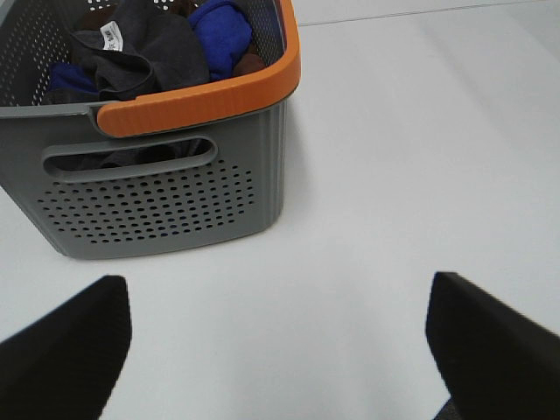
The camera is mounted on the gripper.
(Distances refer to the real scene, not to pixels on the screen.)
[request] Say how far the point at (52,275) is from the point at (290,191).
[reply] Somewhere around 25.1 cm.
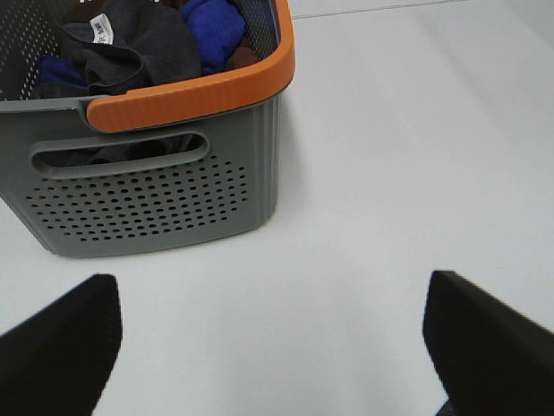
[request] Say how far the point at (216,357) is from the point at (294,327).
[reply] Somewhere around 6.9 cm.
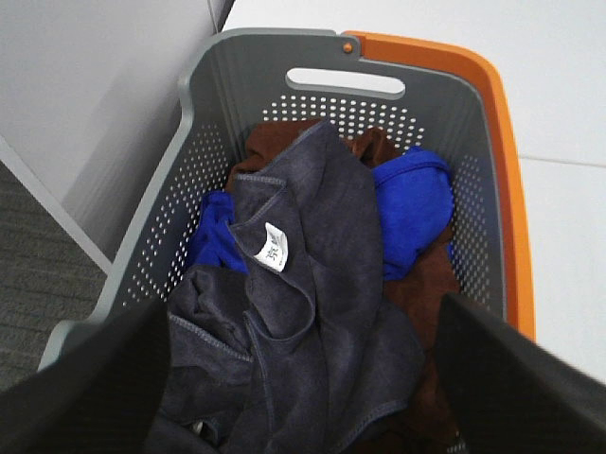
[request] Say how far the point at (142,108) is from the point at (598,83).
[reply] Somewhere around 61.2 cm.
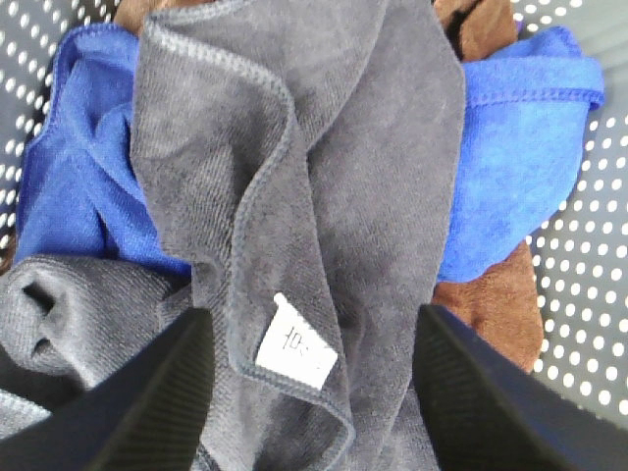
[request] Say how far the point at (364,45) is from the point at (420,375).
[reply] Somewhere around 12.9 cm.
